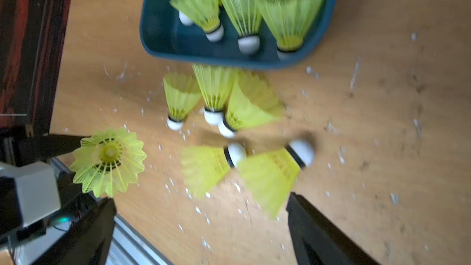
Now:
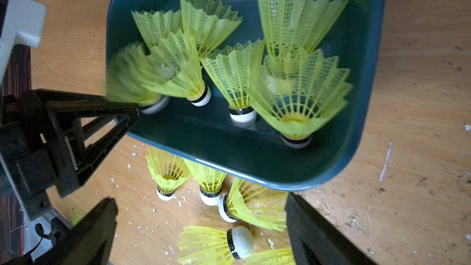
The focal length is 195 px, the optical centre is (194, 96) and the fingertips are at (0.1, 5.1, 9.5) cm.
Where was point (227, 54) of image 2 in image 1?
out of view
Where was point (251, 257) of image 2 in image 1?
[244, 163]
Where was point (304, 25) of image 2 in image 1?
out of view
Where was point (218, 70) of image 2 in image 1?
out of view
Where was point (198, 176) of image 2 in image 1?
[204, 90]
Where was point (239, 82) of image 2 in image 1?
[248, 5]
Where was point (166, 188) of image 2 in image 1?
[176, 110]
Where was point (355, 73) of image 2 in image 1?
out of view
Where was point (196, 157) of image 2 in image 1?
[206, 58]
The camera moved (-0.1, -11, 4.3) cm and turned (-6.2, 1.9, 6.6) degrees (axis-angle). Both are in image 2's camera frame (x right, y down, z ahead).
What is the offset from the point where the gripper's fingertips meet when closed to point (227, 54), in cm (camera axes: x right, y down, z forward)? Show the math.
Same point in image 1: out of view, so can't triangulate
Depth by eye ≈ 16.8 cm
Right of the camera ≈ 2.8 cm
Down from the camera ≈ -3.4 cm
From the fingertips = (right, down, depth) - fingertips = (2.8, -3.4, 16.8) - (0.1, 5.1, 9.5) = (2.7, -8.5, 7.3) cm
Between the fingers? no
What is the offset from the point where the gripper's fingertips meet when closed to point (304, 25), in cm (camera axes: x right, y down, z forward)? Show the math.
Same point in image 1: out of view, so can't triangulate
Depth by eye ≈ 13.8 cm
Right of the camera ≈ 7.8 cm
Down from the camera ≈ -4.7 cm
From the fingertips = (right, down, depth) - fingertips = (7.8, -4.7, 13.8) - (0.1, 5.1, 9.5) = (7.7, -9.8, 4.3) cm
Between the fingers? no
